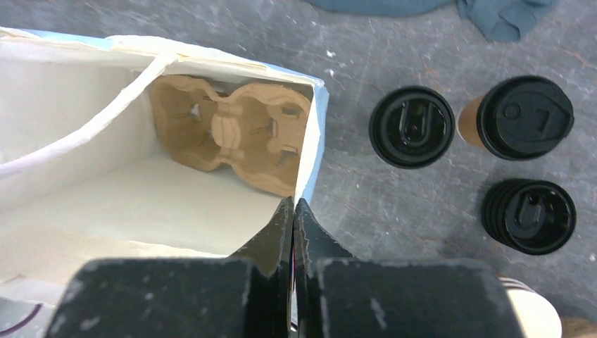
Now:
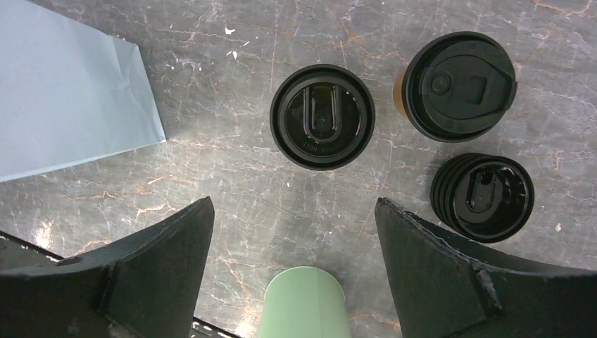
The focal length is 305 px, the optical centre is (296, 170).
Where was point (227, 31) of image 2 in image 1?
[329, 53]
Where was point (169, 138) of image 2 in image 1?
hidden
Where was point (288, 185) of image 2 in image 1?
[358, 186]
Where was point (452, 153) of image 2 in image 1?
[501, 178]
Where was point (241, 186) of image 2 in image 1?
[317, 181]
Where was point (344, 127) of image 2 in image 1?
[431, 135]
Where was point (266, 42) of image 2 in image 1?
[359, 66]
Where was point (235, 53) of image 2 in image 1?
[332, 72]
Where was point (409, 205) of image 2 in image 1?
[459, 218]
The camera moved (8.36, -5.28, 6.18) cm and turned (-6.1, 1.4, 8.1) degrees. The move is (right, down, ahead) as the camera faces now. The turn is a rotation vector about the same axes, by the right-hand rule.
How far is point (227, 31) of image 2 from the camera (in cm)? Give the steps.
In image 1: (329, 53)
Lens distortion: small
Corrected for the turn = (329, 53) rotated by (6.1, -1.4, -8.1) degrees = (303, 11)
Shift in x = 303 - 227 = 76 px
Pixels from centre = 303 - 296 = 7 px
Depth = (focal length * move right - pixels from centre * move ahead) / shift = (305 * 8.36 - 7 * 6.18) / 76 = (2549.8 - 43.26) / 76 = 2506.54 / 76 = 33.0 cm
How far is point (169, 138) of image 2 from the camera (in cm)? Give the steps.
In image 1: hidden, so can't triangulate
Depth by eye ~ 35.8 cm
